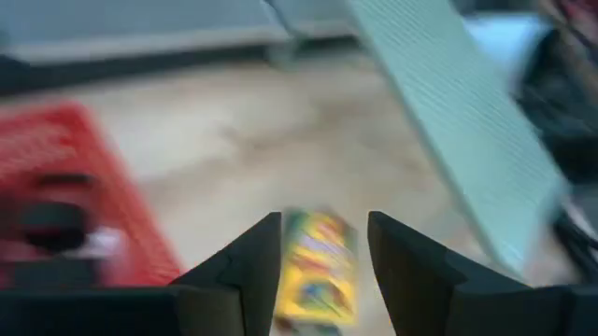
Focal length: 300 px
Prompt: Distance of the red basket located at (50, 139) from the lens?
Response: approximately 20.6cm

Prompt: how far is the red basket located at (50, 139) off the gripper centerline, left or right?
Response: left 18.3cm

